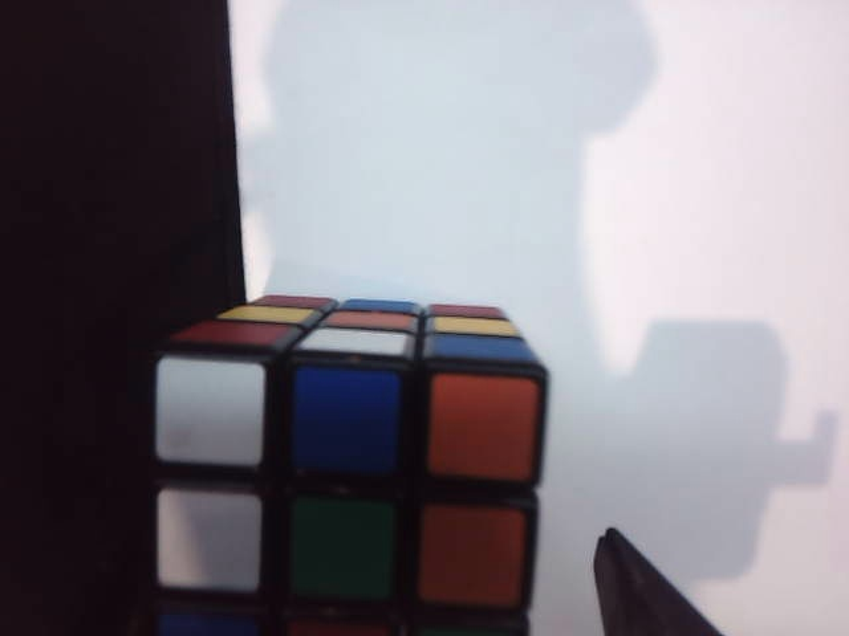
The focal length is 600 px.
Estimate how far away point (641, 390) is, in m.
0.144
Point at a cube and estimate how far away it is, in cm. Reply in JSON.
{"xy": [484, 380], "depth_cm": 8.5}
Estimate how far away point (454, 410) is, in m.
0.085
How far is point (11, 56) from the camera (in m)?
0.131
